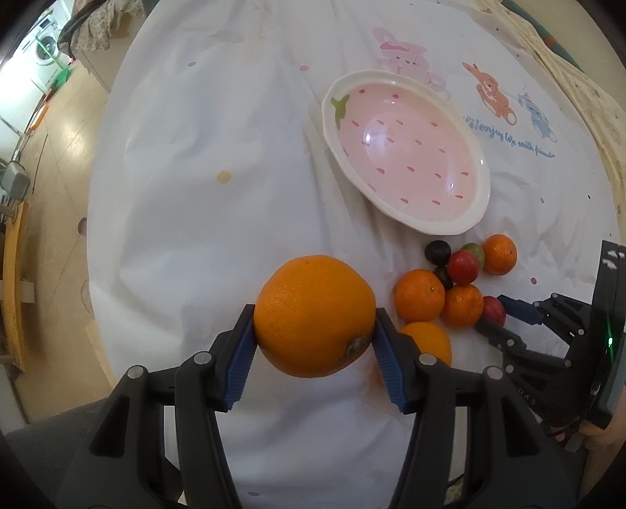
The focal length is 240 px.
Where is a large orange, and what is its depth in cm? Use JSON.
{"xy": [316, 308], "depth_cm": 9.1}
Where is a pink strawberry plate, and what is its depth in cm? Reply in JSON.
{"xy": [398, 142], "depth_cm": 22.7}
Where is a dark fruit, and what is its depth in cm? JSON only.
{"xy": [438, 251], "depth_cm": 19.6}
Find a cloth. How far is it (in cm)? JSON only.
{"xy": [181, 246], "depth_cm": 15.9}
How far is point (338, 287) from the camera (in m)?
0.098
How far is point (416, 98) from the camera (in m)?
0.231
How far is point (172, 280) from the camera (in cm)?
15.3
